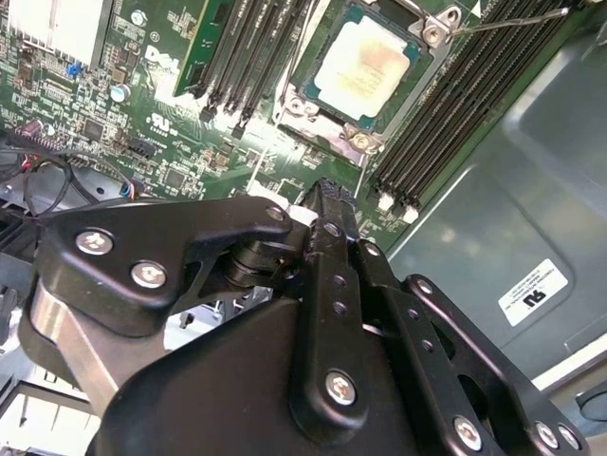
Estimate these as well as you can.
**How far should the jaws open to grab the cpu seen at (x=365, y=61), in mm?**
44 mm

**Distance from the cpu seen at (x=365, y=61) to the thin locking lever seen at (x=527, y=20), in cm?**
8.6 cm

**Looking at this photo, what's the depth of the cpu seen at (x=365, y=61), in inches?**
8.1 in

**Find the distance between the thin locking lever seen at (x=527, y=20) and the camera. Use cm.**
19.5 cm

